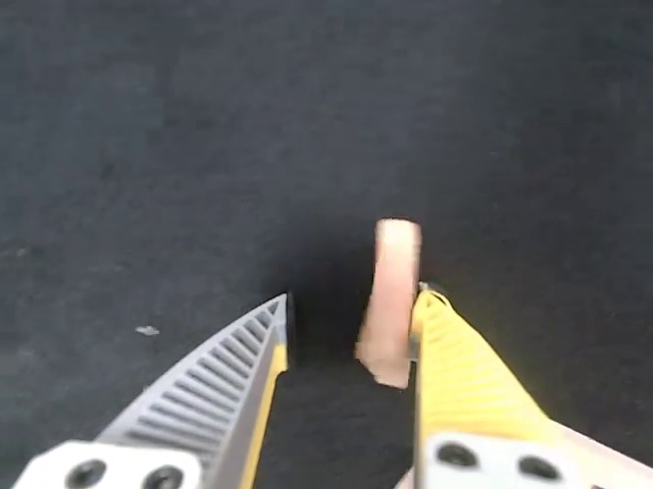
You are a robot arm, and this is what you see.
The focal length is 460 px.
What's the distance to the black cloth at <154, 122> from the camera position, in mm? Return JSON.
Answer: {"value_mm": 101}
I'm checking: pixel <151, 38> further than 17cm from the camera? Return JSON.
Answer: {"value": false}
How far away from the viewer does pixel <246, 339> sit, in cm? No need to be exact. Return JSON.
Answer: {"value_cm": 11}
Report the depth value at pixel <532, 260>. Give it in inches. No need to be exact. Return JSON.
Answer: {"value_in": 4}
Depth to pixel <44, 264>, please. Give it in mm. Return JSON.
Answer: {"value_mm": 112}
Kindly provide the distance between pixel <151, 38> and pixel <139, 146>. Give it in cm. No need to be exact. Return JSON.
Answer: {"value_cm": 2}
